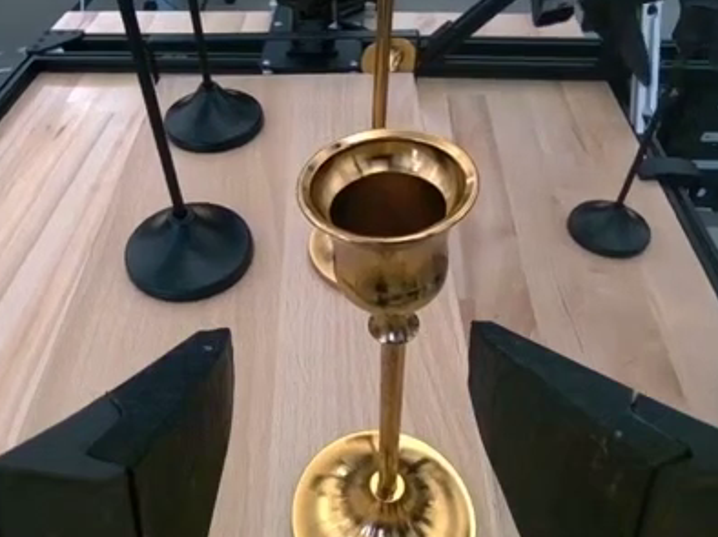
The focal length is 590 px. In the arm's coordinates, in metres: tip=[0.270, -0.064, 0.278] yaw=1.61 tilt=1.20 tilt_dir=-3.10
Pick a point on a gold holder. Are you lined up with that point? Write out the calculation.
Gold holder: at (387, 354)
Spot straight below the gripper: below the picture
Offset right in the picture ≈ 0.011 m
Offset up in the picture ≈ 0.025 m
Picture right, in the arm's axes = (cos(yaw), sin(yaw)) = (cos(1.61), sin(1.61)) = (-0.039, 0.999)
Picture up, in the arm's axes = (-sin(yaw), cos(yaw)) = (-0.999, -0.039)
Move = offset right × picture right + offset up × picture up = 0.011 × (-0.039, 0.999) + 0.025 × (-0.999, -0.039) = (-0.025, 0.010) m
Goal = tip + move = (0.270, -0.064) + (-0.025, 0.010) = (0.245, -0.054) m
Distance to move = √((-0.025)² + 0.010²) = 0.027 m
Lined up (within 0.02 m)? 0.027 ≥ 0.02, so no
